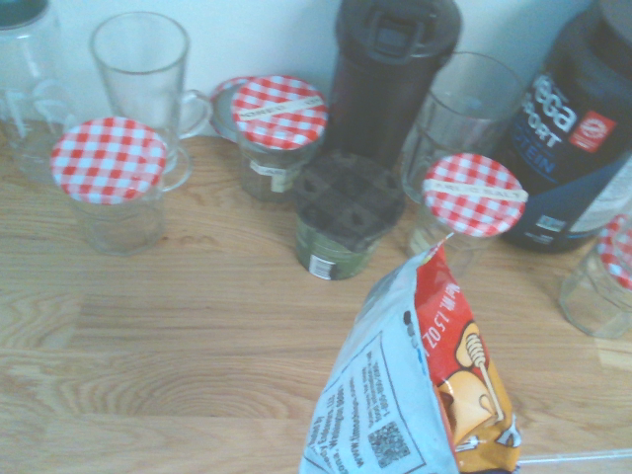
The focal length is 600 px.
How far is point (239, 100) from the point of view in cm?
51.5

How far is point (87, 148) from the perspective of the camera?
46.5 centimetres

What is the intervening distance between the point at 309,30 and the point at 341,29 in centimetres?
9.5

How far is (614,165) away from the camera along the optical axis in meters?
0.462

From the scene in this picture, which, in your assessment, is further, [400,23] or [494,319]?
[494,319]

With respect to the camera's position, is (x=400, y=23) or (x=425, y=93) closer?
(x=400, y=23)

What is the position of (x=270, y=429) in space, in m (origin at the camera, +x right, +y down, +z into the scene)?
(-0.036, 0.151, 0.458)

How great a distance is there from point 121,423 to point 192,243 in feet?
0.535

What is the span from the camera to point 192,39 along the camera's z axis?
0.527 metres

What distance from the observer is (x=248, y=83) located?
527mm

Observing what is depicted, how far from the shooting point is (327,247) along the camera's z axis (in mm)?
483

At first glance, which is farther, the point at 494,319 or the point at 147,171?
the point at 494,319

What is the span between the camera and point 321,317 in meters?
0.514

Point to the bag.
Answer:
(424, 395)

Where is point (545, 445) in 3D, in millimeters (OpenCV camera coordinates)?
(180, 169, 476)

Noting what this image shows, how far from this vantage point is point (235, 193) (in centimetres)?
57.6

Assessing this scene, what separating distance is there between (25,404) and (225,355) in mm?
149

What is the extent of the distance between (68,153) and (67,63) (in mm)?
135
